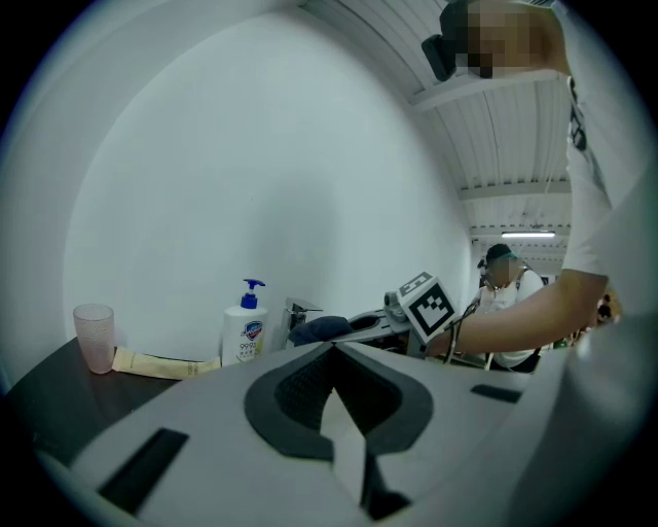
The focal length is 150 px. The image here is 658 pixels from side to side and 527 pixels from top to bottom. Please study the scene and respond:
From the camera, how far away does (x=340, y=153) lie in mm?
488

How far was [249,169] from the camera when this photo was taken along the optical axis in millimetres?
314

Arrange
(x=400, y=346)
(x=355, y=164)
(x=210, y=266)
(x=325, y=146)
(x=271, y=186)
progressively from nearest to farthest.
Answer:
(x=400, y=346), (x=210, y=266), (x=271, y=186), (x=325, y=146), (x=355, y=164)

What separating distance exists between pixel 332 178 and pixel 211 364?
583 millimetres

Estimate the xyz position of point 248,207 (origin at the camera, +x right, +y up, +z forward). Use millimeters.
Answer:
(-189, 130, 321)

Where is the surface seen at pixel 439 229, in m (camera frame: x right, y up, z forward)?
(0.968, 0.311, 1.199)

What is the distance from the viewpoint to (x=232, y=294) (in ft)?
1.01

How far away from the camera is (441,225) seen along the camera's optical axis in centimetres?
124.6

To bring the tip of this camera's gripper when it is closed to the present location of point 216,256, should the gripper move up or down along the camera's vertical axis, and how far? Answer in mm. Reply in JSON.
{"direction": "up", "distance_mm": 69}

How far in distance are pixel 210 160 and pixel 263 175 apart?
0.13 m

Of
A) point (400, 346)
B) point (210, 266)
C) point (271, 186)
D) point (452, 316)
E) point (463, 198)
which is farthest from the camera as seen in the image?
point (463, 198)

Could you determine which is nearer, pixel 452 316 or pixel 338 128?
pixel 452 316

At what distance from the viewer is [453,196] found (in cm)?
178.9

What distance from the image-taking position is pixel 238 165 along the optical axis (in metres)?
0.30

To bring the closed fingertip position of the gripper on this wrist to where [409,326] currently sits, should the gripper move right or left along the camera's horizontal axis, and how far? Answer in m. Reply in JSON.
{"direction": "right", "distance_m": 0.096}

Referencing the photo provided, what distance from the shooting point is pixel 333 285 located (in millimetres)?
481

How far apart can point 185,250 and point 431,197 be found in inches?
58.53

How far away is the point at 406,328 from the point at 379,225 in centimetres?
51.4

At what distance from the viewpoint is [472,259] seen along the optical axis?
313.5cm

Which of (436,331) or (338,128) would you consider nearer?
(436,331)

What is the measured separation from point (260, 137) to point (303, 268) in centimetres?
37.3

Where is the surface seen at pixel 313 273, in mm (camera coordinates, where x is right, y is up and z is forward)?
(-49, -26, 435)

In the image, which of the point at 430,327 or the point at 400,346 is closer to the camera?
the point at 430,327

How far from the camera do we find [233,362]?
0.23m

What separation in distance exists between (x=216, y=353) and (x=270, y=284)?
210mm

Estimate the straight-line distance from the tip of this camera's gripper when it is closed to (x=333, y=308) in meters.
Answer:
0.38

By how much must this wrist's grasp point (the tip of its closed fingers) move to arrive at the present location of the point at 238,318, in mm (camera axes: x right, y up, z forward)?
(-169, -42, 129)
